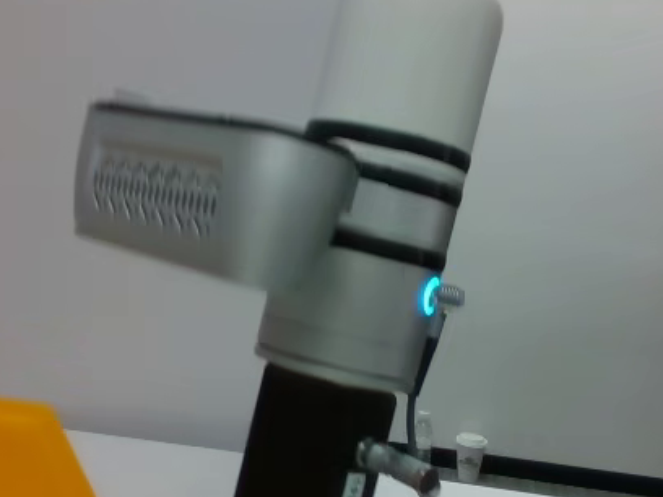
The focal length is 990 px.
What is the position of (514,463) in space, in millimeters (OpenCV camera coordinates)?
(522, 617, 2835)

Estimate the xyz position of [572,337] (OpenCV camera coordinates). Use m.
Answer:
(0.654, 0.242, 2.715)

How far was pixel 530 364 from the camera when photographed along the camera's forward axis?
9.006ft

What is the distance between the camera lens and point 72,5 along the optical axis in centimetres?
75.6

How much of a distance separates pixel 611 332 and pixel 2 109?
7.220 ft

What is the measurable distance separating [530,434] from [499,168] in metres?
0.761

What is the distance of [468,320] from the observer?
107.62 inches

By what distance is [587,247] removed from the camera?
2.654 meters

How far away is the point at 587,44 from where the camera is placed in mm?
2539

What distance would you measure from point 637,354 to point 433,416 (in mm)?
576

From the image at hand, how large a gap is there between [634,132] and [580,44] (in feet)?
0.859

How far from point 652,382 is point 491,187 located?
694 mm

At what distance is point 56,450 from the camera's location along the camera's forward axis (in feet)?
1.511

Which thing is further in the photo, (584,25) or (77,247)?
(584,25)

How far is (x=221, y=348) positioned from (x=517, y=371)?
6.787ft

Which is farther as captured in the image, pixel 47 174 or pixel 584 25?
pixel 584 25

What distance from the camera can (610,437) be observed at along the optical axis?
277.0 cm

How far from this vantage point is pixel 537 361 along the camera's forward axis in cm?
274.1

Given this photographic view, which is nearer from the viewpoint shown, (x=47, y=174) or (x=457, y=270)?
(x=47, y=174)

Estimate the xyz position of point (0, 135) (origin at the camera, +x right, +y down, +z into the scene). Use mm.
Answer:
(-260, -89, 777)

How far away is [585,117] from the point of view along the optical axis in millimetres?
2578
